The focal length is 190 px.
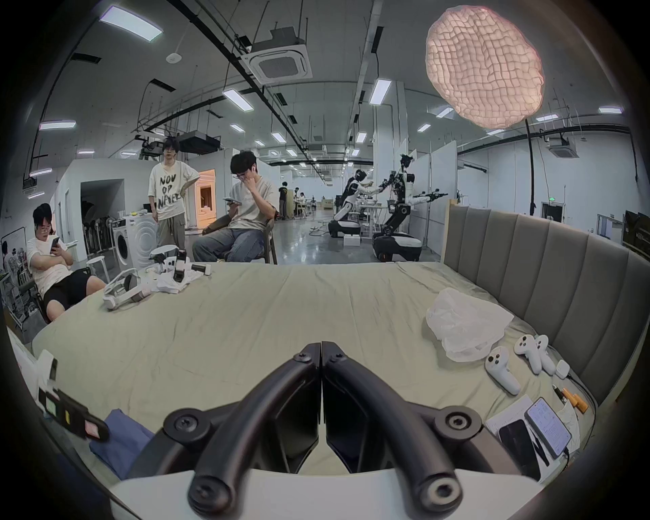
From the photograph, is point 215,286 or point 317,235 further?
point 317,235

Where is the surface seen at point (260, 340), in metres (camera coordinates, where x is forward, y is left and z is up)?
(0.451, 0.166, -0.206)

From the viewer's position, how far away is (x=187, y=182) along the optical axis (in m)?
1.696

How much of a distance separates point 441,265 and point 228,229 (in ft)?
5.252

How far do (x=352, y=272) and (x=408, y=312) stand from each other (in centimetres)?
39.2

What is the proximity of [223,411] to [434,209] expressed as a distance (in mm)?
3532

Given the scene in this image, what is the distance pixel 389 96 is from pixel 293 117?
375.7 cm

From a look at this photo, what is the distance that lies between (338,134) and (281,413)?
27.993 ft

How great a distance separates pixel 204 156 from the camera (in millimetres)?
5838

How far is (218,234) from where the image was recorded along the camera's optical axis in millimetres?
1376

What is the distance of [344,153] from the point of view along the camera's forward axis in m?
6.814

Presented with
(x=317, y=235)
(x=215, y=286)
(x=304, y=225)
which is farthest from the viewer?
(x=304, y=225)

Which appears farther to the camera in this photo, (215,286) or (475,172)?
(475,172)

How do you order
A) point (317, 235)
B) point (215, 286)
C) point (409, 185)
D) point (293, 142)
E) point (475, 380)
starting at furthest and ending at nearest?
point (293, 142) → point (317, 235) → point (409, 185) → point (215, 286) → point (475, 380)

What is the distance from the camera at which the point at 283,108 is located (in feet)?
18.675

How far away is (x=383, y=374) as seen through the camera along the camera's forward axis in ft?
1.143

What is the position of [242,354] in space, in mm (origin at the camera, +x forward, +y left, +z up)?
(396, 195, -223)

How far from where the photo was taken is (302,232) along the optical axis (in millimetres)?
4911

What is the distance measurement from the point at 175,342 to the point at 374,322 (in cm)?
57.4

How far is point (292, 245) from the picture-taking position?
3682 mm

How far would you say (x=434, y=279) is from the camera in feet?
2.598

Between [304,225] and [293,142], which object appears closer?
[304,225]

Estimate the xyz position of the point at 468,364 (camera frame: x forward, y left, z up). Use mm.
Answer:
(331, -341, -246)
